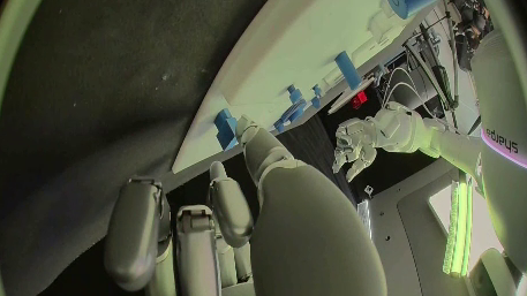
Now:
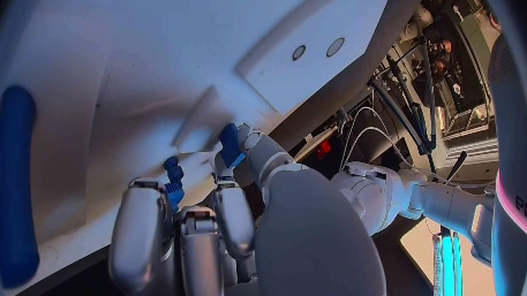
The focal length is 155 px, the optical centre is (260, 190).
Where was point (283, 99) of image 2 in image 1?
[356, 65]
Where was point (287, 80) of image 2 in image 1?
[361, 58]
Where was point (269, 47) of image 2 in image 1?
[361, 50]
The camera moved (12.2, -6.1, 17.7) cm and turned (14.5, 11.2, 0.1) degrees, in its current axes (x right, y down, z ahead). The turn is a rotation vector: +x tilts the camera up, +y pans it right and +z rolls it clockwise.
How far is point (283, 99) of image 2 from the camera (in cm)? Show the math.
Match in image 1: (356, 65)
Lens distortion: too large to triangulate
Estimated depth ≈ 15.7 cm
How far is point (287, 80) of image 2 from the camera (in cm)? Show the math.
Match in image 1: (361, 58)
Lens distortion: too large to triangulate
Estimated depth ≈ 12.6 cm
